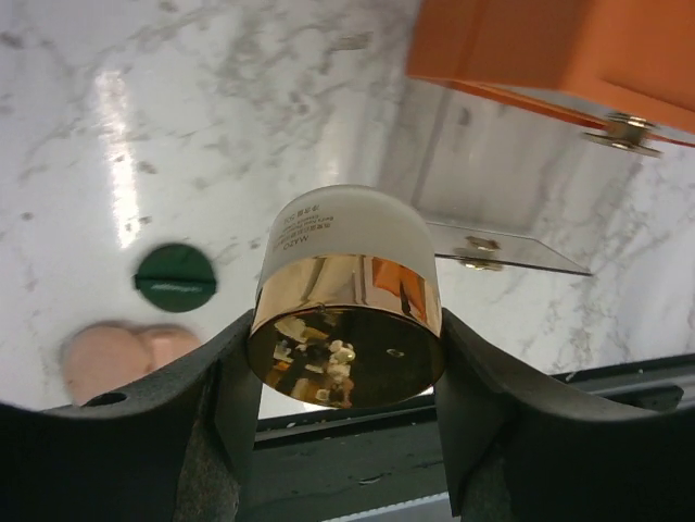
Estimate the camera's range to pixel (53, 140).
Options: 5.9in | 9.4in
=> 9.4in
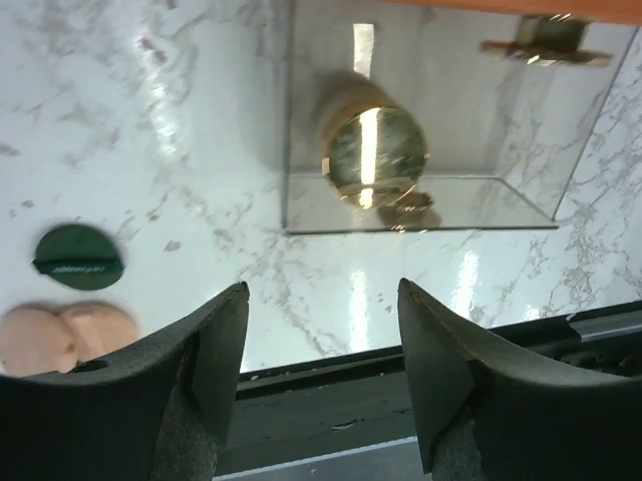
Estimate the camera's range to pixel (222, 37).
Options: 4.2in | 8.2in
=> 8.2in
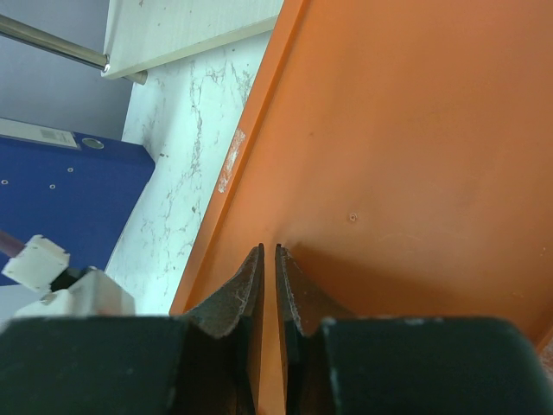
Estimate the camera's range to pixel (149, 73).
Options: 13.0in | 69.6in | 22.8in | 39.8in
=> 22.8in
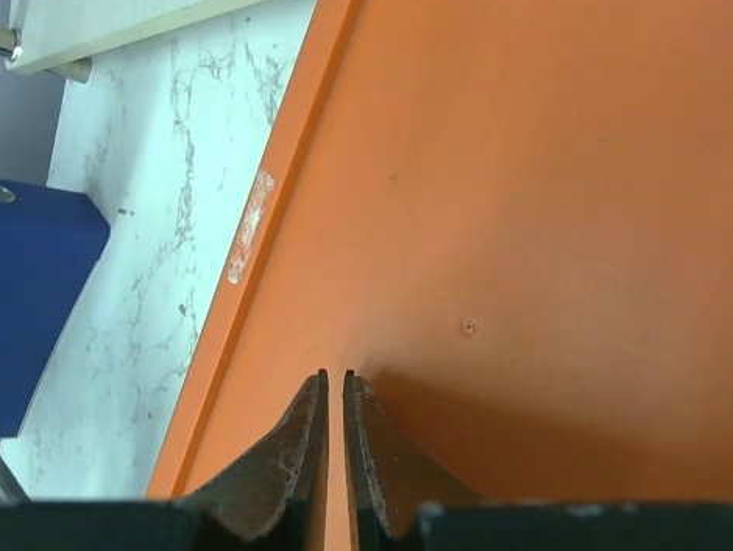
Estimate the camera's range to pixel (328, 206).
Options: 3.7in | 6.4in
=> 6.4in
